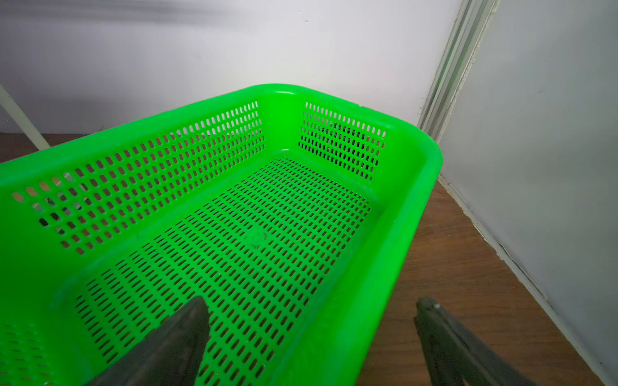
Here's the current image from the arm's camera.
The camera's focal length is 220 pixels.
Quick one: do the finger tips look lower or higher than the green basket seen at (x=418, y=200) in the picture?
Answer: lower
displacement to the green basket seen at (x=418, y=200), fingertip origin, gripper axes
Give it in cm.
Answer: 8.3 centimeters to the right, then 0.4 centimeters up, then 8.6 centimeters forward
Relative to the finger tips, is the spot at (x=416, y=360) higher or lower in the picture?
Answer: lower
